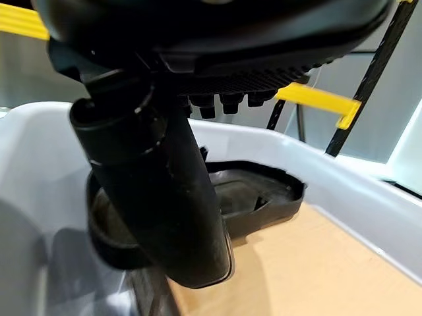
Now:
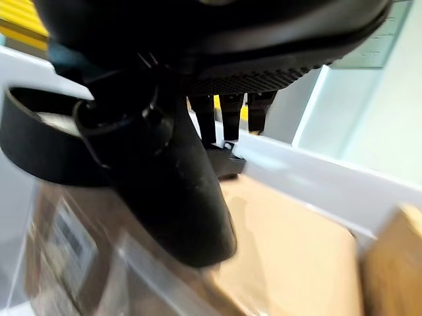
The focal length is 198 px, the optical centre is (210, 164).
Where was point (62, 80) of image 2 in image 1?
hidden
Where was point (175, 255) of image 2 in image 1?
on the gripper
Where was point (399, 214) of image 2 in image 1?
out of view
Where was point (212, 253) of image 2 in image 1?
on the gripper
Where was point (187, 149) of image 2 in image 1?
on the gripper
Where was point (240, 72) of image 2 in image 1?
on the gripper
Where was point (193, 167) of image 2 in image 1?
on the gripper
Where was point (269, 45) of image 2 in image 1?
on the gripper
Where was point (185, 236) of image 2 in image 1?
on the gripper
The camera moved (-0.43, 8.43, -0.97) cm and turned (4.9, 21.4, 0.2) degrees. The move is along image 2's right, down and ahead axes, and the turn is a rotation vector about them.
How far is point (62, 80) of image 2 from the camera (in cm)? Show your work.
Same point in image 1: hidden, so can't triangulate
Depth by eye: about 23.4 cm
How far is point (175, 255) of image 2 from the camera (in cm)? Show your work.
Same point in image 1: it moves with the camera, so can't triangulate
Depth by eye: about 8.5 cm
